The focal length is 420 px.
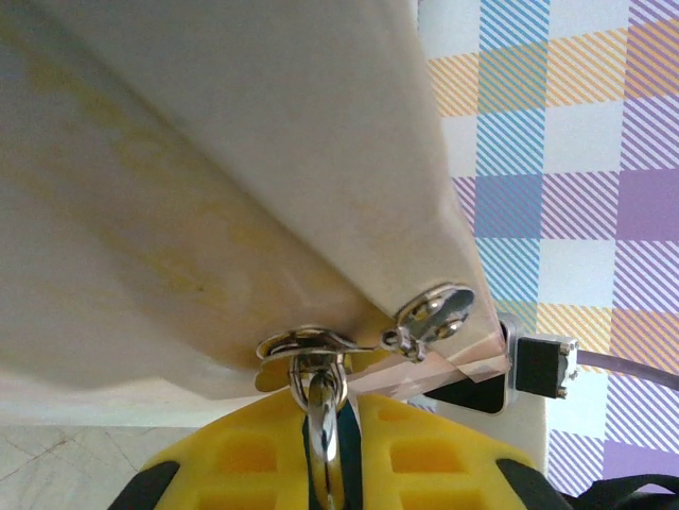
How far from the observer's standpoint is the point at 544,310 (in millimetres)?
570

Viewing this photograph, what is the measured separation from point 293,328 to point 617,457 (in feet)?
2.121

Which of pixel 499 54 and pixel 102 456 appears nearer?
pixel 102 456

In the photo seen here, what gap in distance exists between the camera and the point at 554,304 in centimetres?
56.5

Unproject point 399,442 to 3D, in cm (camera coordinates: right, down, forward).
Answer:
(1.1, 3.1, 6.8)

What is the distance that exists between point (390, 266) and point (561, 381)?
0.151m

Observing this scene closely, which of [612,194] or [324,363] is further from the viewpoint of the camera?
[612,194]

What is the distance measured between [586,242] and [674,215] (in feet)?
0.321

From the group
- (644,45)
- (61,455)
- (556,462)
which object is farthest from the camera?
(556,462)

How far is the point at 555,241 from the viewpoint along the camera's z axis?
0.560 m

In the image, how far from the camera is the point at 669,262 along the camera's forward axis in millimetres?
505

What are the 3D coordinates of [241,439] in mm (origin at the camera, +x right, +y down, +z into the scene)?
(-16, 31, 70)

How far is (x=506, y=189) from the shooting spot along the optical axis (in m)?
0.585

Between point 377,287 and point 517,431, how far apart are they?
150 millimetres

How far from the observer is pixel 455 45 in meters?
0.605

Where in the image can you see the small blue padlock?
[342,436]

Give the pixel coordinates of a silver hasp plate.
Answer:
(435, 310)

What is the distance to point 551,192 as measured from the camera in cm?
56.0

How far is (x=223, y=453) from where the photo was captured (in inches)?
2.73
